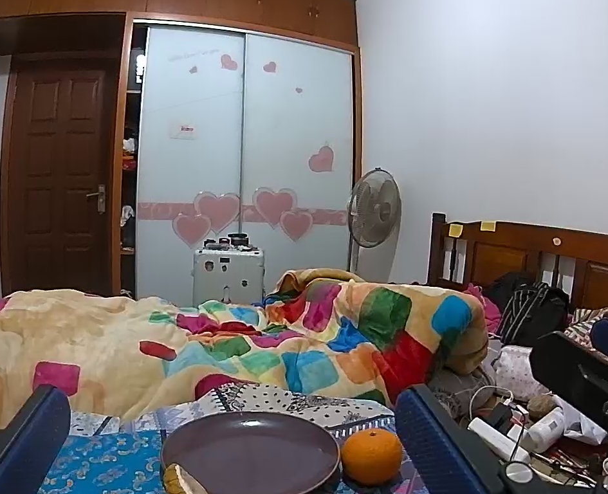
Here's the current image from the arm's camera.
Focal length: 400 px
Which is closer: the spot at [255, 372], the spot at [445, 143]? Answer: Pretty sure it's the spot at [255, 372].
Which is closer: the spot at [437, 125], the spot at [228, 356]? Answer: Pretty sure it's the spot at [228, 356].
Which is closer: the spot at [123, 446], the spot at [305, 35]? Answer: Pretty sure it's the spot at [123, 446].
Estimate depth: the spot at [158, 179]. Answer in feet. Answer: It's about 6.9 feet away.
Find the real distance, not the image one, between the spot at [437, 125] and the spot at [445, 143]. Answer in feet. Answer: Approximately 0.4 feet.
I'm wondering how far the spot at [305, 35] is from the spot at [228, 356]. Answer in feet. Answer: ~7.4 feet
